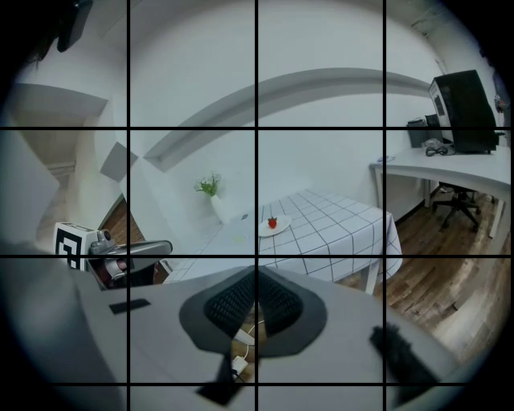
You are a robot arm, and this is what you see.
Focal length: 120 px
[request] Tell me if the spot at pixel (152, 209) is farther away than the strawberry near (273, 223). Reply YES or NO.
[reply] YES
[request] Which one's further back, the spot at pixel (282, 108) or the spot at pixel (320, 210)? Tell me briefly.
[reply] the spot at pixel (282, 108)
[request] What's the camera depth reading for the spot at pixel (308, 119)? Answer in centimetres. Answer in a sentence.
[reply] The depth is 67.4 cm.
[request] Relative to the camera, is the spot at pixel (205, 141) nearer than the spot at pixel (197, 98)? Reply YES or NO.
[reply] NO
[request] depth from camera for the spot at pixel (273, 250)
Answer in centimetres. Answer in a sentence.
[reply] It's roughly 33.0 cm from the lens.
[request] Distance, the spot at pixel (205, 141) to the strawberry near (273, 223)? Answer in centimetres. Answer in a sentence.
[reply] I get 73.7 cm.
